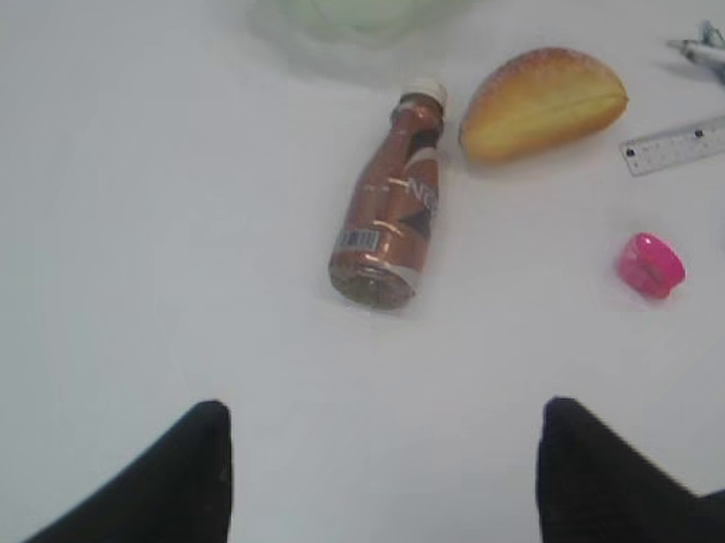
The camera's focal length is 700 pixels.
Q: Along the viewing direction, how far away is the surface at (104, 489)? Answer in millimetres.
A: approximately 90 millimetres
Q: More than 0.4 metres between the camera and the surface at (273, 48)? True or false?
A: true
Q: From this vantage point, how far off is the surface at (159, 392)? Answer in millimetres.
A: approximately 444 millimetres
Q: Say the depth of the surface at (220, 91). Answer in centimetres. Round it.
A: approximately 55 centimetres
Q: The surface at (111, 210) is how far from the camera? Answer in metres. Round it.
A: approximately 0.51 metres
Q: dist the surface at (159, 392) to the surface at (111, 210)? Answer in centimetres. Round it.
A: approximately 14 centimetres
